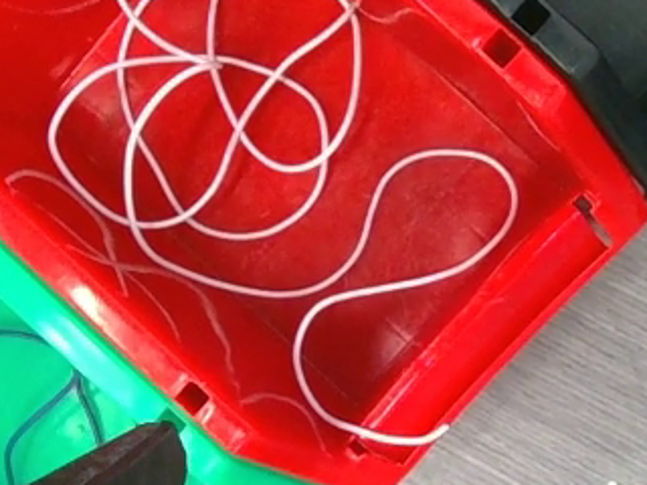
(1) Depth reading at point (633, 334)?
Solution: 273 mm
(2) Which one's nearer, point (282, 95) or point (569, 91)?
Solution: Point (569, 91)
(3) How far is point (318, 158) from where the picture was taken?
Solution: 285 mm
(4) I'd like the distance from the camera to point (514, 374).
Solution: 282 mm
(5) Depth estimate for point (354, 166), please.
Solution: 288 mm
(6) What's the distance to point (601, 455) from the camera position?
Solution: 275 mm
